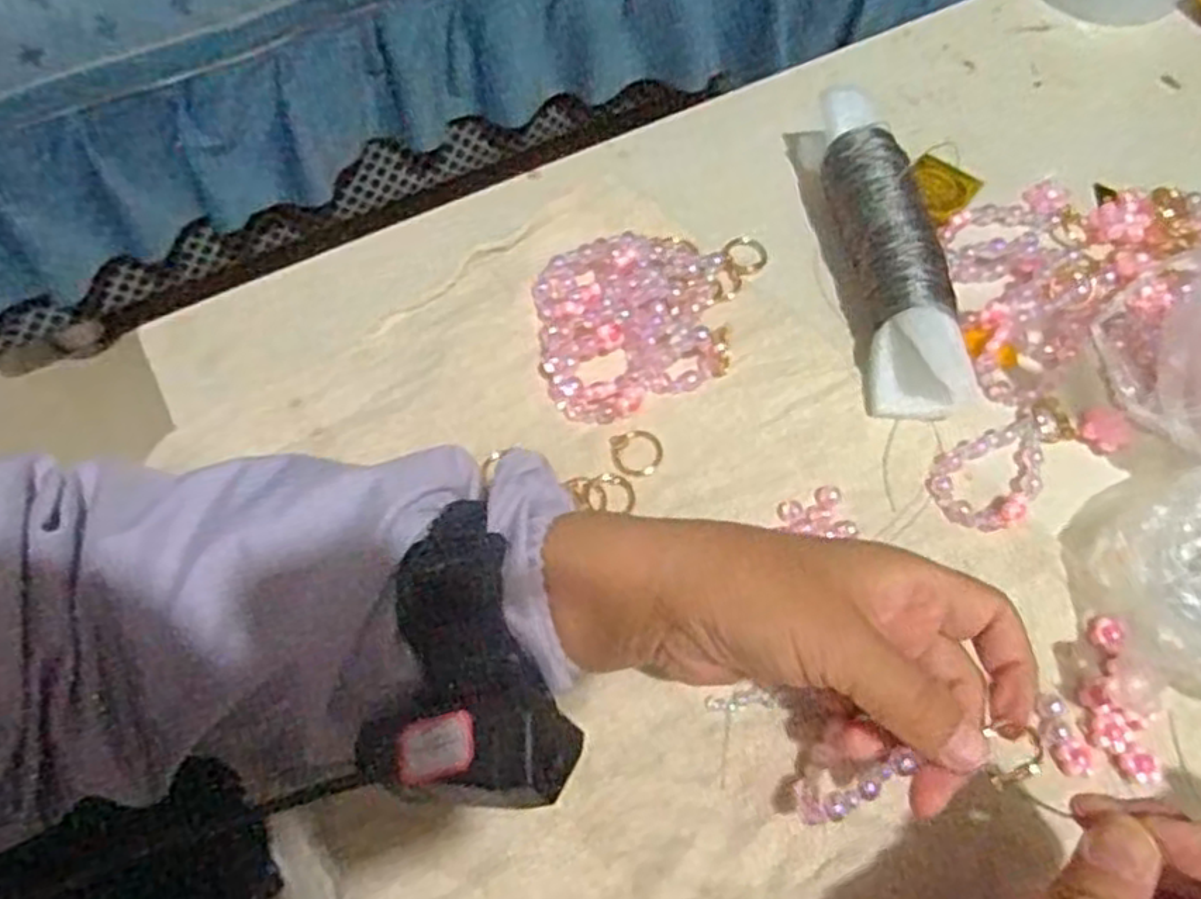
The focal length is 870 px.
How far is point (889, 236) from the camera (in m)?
0.41
